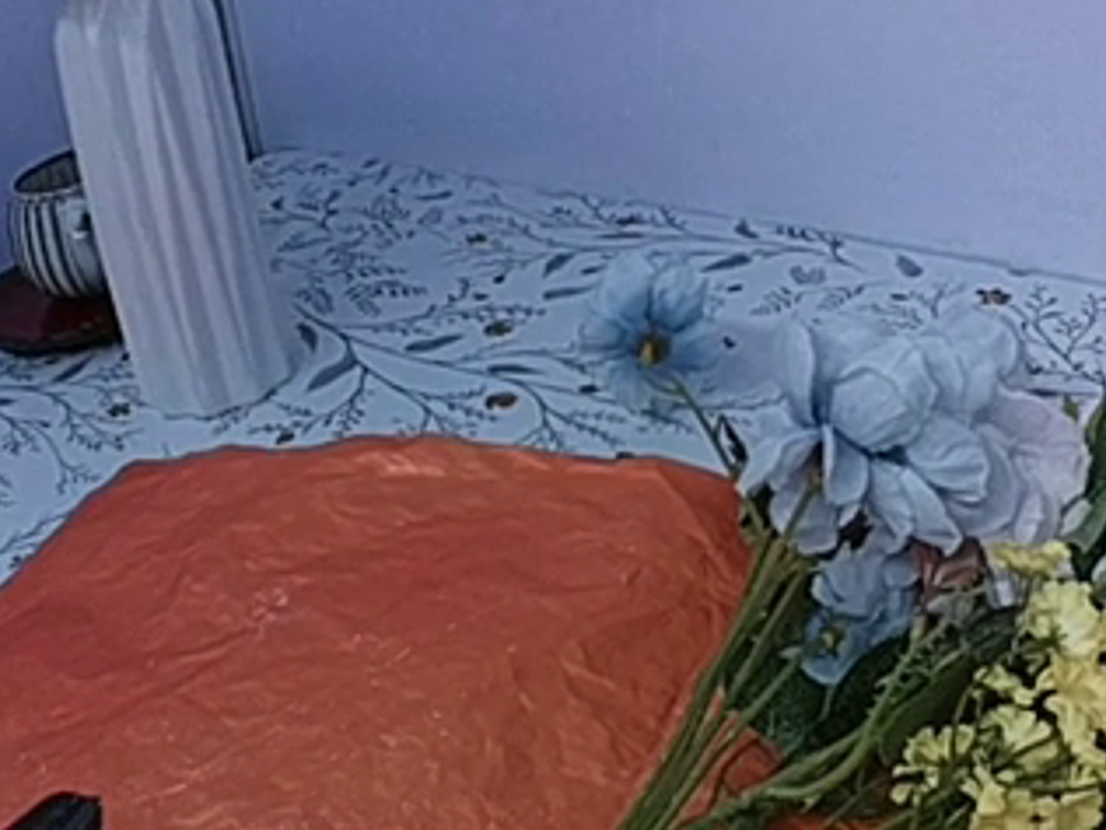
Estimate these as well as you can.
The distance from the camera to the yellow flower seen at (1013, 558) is 0.29 m.
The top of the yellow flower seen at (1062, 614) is 0.08 m above the table.
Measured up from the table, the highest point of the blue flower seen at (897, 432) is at 0.12 m.
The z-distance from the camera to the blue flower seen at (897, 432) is 0.31 m.
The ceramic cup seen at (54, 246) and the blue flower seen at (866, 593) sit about 0.52 m from each other.
